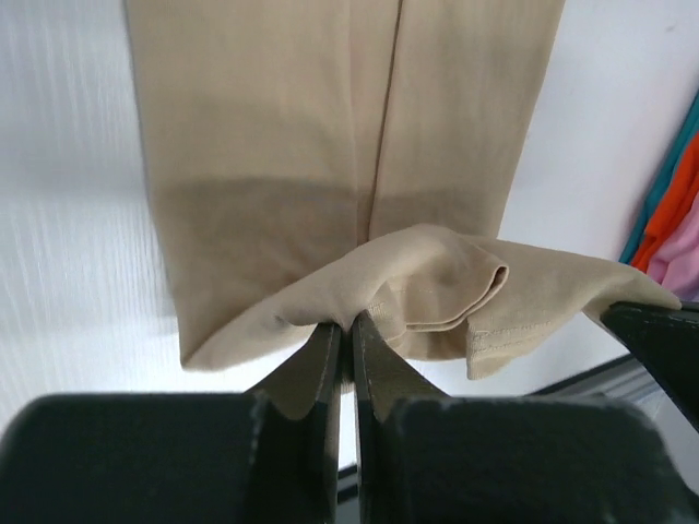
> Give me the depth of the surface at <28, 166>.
Estimated at 16.6 cm.
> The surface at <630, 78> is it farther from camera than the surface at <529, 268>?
yes
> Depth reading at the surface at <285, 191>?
The depth is 21.9 cm.
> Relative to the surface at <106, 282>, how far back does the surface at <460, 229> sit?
8.9 cm.
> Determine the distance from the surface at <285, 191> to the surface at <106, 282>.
Approximately 9.4 cm.
